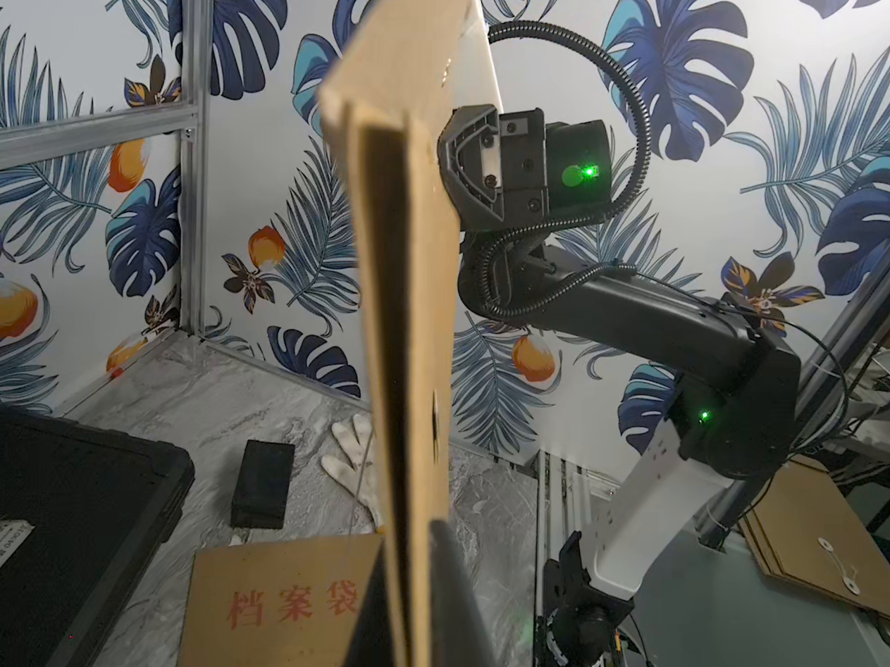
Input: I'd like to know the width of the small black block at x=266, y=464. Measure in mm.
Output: 69 millimetres
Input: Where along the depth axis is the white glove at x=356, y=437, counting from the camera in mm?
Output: 802 millimetres
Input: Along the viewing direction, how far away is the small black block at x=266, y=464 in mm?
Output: 681 millimetres
